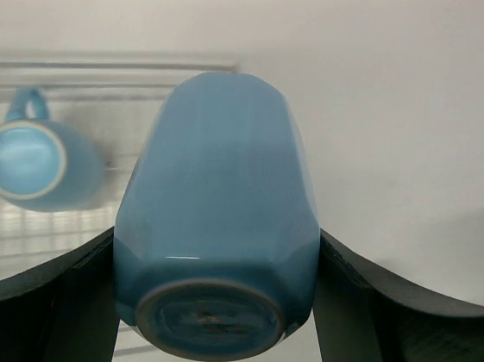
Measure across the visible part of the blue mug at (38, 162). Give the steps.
Physical size ≈ 9.8 cm
Edges: (0, 125), (83, 206)
Apparent size = √((83 − 0)² + (206 − 125)²) = 116 px
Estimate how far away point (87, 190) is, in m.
0.301
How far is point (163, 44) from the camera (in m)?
0.413
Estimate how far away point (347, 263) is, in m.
0.100
